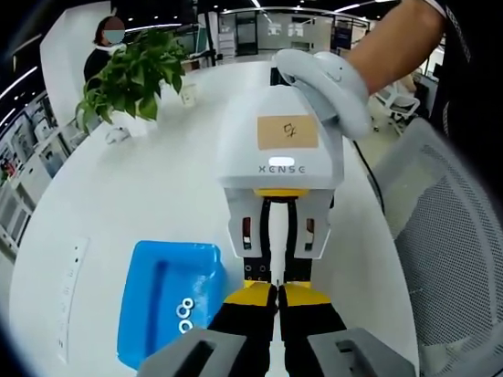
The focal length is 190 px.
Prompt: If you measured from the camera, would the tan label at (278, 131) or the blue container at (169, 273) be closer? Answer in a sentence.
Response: Comparing the tan label at (278, 131) and the blue container at (169, 273), the smaller distance from the camera belongs to the tan label.

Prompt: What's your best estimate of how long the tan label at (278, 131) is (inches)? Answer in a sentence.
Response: The maximum extent of the tan label at (278, 131) is roughly 1.0 in.

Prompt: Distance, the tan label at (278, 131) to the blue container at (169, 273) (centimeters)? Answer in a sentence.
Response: The actual distance between the tan label at (278, 131) and the blue container at (169, 273) is close to 25.0 cm.

